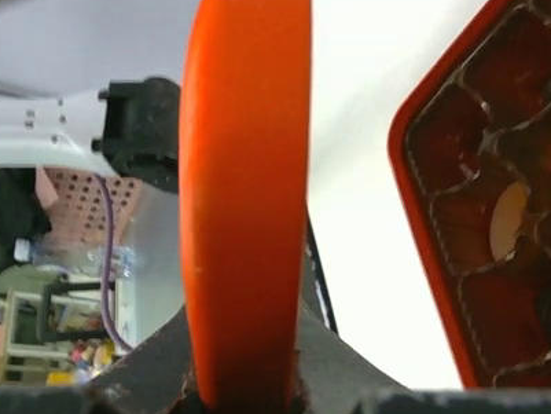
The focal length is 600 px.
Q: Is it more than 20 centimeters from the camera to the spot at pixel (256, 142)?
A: nope
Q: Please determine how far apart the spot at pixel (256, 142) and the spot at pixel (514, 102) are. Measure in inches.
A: approximately 9.4 inches
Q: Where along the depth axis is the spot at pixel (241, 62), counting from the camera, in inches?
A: approximately 2.4 inches
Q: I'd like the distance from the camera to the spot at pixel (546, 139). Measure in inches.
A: approximately 9.7 inches
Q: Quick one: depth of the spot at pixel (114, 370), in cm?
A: approximately 8.5 centimeters
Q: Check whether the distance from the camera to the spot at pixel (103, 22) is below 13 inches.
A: nope
